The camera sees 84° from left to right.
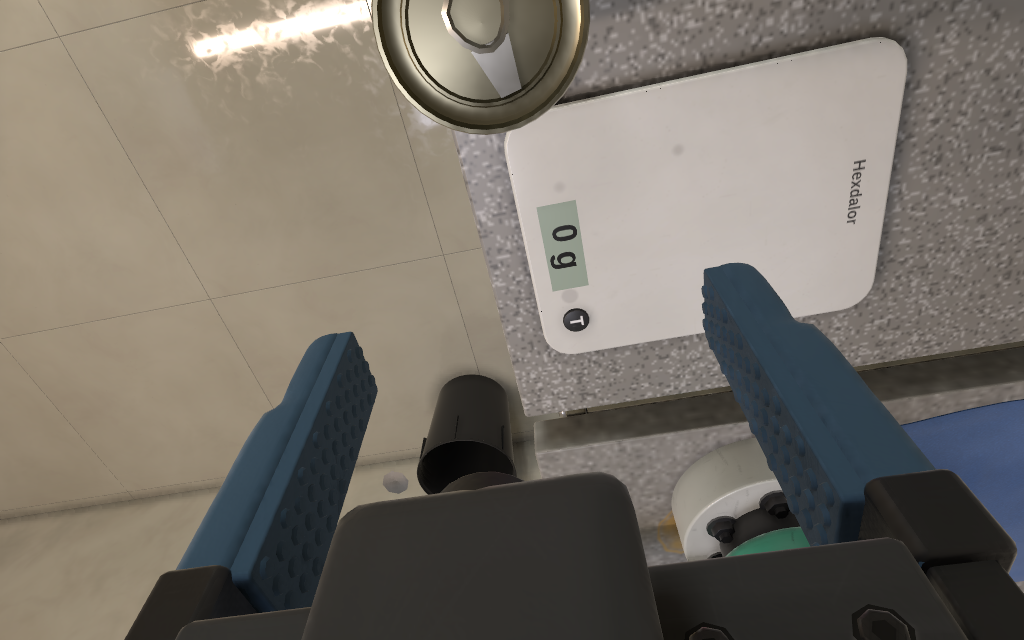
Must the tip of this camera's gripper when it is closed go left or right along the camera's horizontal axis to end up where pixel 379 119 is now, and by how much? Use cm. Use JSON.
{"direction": "left", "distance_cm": 27.8}

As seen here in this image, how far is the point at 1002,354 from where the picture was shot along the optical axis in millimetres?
468

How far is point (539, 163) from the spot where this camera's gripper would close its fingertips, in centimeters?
22.3

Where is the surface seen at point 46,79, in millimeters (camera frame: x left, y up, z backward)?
(930, 480, -1136)

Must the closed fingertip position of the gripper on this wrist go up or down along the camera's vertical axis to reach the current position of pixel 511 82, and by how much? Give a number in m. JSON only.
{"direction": "up", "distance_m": 0.069}

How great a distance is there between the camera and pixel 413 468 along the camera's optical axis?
5.508ft

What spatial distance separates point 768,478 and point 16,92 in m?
1.511

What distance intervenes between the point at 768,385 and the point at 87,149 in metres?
1.514

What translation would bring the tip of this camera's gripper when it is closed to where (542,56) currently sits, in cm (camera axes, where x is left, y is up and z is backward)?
(-0.4, 7.5, -2.8)

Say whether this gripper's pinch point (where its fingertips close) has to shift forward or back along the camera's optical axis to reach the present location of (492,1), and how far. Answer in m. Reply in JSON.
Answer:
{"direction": "forward", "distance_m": 0.020}

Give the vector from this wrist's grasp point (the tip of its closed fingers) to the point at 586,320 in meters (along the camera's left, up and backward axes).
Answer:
(-0.047, 0.003, -0.258)

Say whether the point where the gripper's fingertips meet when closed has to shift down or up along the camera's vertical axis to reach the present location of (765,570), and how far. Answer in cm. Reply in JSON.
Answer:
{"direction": "down", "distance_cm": 2.1}

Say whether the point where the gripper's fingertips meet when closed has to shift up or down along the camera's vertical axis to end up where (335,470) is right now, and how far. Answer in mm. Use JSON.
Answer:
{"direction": "down", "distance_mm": 25}

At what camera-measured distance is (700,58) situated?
0.316 meters

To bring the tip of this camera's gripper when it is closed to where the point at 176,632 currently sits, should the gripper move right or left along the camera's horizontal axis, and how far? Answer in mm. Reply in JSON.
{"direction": "left", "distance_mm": 45}

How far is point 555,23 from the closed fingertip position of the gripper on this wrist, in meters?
0.085

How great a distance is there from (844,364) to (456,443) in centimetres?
154.7

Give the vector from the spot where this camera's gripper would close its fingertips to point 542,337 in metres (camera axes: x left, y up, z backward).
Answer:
(-0.019, -0.010, -0.290)

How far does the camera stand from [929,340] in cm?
41.9

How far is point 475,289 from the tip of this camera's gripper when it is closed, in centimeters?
127.6
